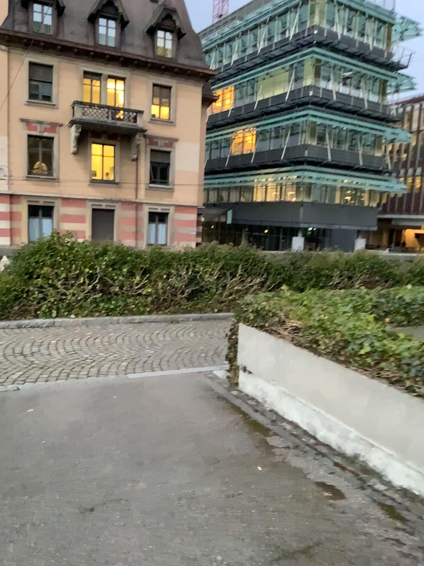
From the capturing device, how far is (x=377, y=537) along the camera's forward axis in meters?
2.44

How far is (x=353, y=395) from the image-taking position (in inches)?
127

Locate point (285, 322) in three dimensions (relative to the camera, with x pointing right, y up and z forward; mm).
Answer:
(639, -398, 4062)

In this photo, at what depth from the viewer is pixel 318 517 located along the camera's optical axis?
8.48 feet

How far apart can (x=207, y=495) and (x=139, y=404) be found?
1.56m

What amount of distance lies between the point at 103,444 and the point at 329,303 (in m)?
2.26

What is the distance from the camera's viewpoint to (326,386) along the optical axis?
347 cm

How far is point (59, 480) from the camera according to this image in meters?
2.88

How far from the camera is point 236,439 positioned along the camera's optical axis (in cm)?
356

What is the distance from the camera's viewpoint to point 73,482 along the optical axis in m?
2.86

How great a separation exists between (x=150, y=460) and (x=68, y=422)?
920 mm

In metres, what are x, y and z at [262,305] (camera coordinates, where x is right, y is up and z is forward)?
(0.49, -0.27, 4.41)

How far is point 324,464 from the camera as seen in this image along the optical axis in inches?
127

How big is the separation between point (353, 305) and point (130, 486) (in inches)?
97.0

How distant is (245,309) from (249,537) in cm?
237

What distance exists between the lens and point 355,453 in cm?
325

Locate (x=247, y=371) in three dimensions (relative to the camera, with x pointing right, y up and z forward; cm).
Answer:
(35, -91, 451)
